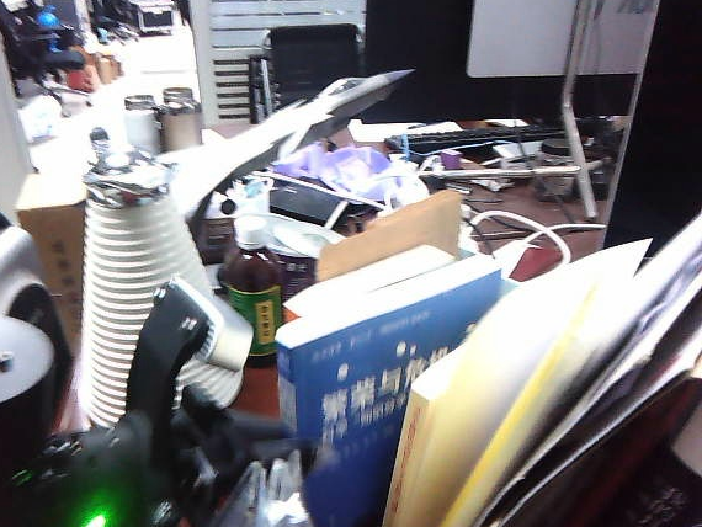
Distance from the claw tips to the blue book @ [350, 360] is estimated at 0.247 m.
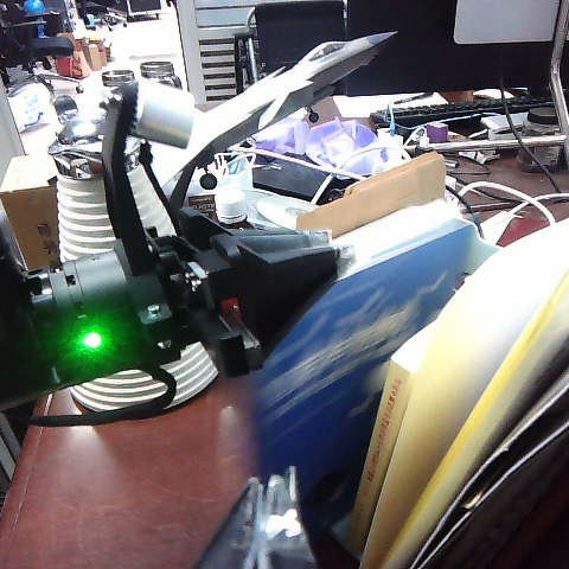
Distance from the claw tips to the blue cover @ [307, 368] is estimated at 0.243 m.
